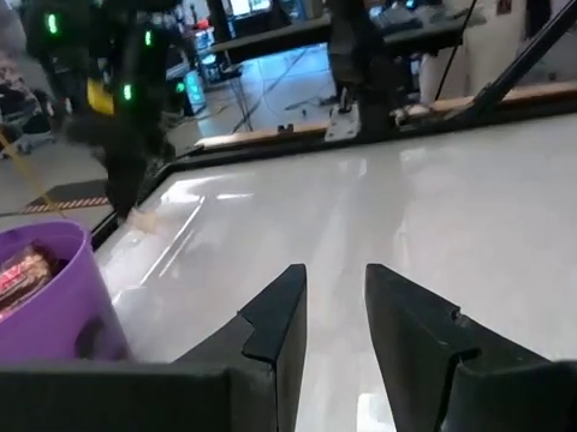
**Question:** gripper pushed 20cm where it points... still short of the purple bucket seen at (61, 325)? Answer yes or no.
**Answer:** no

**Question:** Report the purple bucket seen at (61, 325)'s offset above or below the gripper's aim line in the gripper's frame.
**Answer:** down by 8.1cm

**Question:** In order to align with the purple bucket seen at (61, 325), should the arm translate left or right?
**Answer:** left

